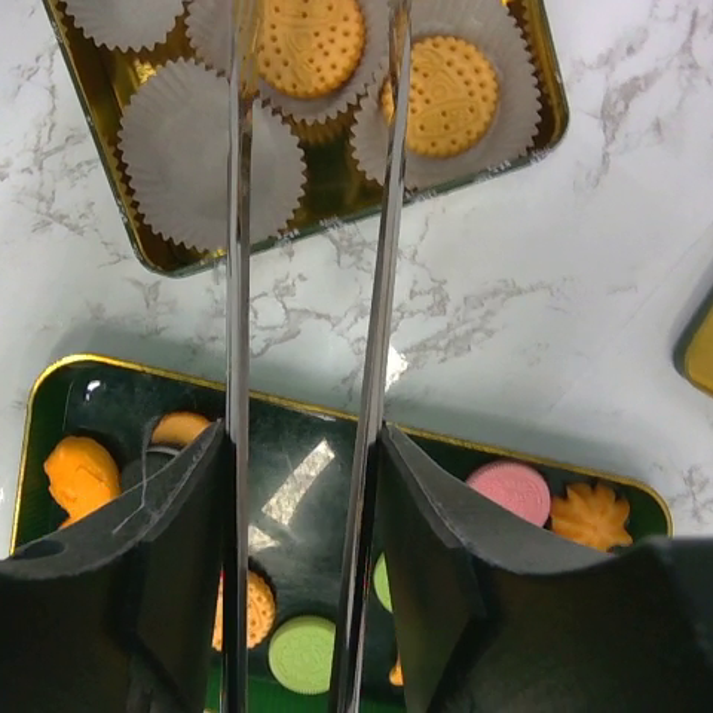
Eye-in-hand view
If the items were numbered upward starting from the bottom of the picture, which of the orange shaped cookie at (590, 516) or the round orange cookie at (455, 88) gets the smaller number? The orange shaped cookie.
If I'm facing the camera, should I look to my left or right of the orange shaped cookie at (590, 516) to find the round orange cookie at (455, 88)? Right.
In this frame rotated by 180 degrees, is the orange shaped cookie at (590, 516) to the right or left of the round orange cookie at (455, 88)? Left.
